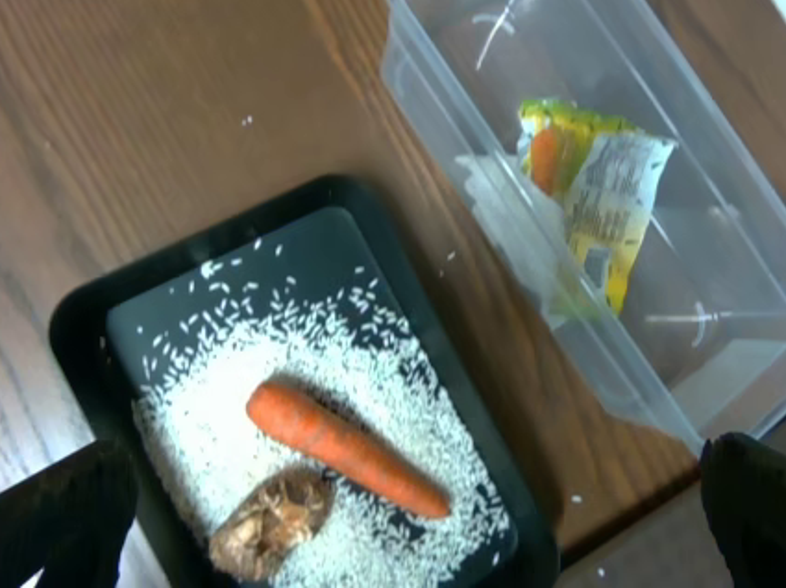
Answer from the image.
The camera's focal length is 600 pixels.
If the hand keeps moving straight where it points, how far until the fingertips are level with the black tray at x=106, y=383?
about 19.9 cm
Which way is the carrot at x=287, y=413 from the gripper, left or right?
left
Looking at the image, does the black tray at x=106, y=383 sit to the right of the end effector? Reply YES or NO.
NO
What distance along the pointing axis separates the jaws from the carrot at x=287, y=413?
about 18.9 cm
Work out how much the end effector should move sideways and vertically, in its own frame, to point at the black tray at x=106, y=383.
17.6 cm left, 14.0 cm down
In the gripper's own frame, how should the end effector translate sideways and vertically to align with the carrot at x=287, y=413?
7.3 cm left, 15.2 cm down
